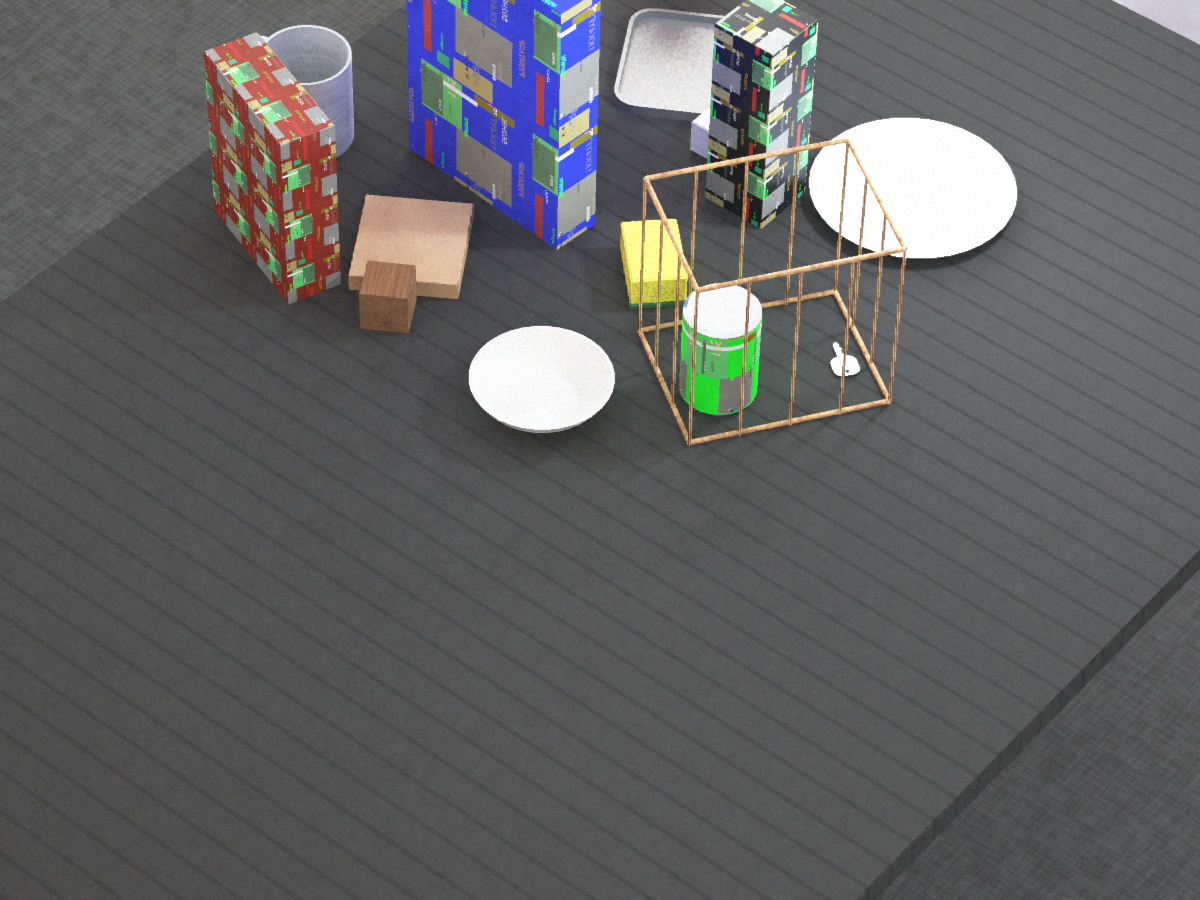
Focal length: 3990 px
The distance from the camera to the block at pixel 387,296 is 3.81 m.
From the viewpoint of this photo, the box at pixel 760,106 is 3.85 m away.
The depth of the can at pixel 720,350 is 3.71 m.
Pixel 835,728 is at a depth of 3.51 m.
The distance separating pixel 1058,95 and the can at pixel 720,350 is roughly 0.60 m.
